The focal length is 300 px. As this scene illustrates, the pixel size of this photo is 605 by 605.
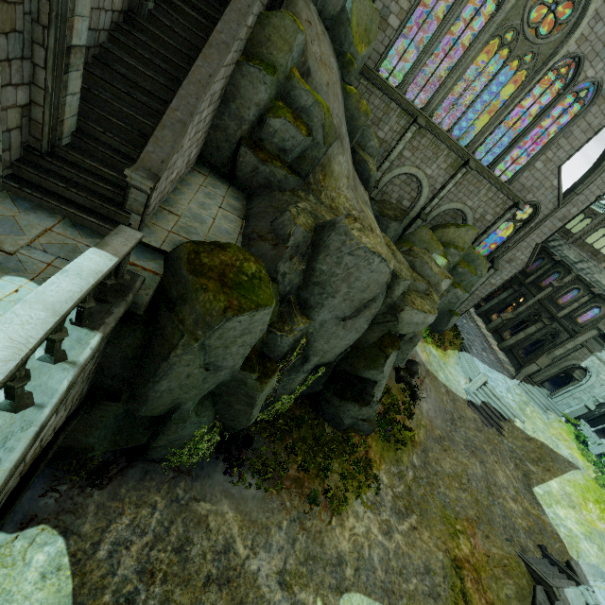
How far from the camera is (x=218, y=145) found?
1061 centimetres

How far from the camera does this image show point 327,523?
11.1 meters

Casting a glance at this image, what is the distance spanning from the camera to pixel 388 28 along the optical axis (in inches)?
658

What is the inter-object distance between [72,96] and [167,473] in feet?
32.9

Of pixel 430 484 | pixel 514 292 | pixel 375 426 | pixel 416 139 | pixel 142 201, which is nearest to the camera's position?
pixel 142 201

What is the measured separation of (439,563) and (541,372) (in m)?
22.6

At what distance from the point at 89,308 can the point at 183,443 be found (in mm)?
6387

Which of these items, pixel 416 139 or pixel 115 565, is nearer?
pixel 115 565

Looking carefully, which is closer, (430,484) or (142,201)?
(142,201)

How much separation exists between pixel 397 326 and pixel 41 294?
33.7 feet

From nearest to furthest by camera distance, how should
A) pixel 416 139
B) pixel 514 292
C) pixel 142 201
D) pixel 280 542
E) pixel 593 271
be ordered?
pixel 142 201 → pixel 280 542 → pixel 416 139 → pixel 593 271 → pixel 514 292

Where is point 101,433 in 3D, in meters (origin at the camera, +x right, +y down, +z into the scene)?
(-4.69, 3.06, 7.06)

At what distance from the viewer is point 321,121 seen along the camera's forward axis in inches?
456

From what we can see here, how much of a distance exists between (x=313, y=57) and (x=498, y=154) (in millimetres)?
16285

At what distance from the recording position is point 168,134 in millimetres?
6402

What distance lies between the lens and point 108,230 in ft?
21.0

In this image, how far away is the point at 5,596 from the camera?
643 centimetres

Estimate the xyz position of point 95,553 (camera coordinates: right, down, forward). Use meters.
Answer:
(-5.12, 6.22, 7.50)

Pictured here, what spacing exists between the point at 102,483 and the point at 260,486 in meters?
4.85

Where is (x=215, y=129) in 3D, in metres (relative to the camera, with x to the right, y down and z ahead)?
(-2.99, -5.92, 10.33)

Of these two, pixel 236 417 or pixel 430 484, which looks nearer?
pixel 236 417

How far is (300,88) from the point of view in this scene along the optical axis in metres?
10.9

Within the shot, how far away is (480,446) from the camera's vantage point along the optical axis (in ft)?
63.6
